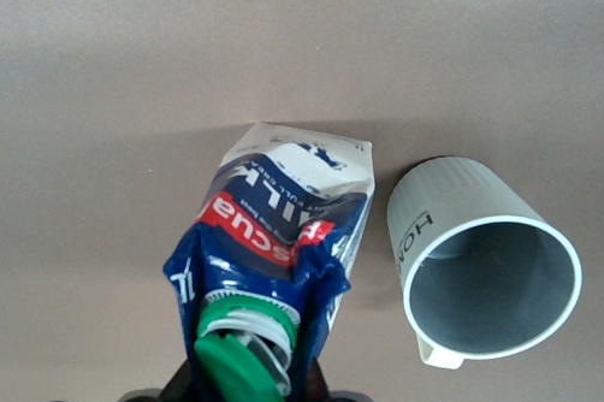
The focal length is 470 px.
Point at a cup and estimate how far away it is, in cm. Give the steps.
Pixel: (490, 276)
Edges: (461, 158), (508, 353)
Apparent size = sqrt((508 - 461)^2 + (353 - 158)^2) = 201 px
Actual size ≈ 11.2 cm
Depth = focal length * actual size / apparent size = 470 * 11.2 / 201 = 26.2 cm
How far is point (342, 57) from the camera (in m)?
0.27
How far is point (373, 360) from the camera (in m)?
0.36
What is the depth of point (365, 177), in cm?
23.3
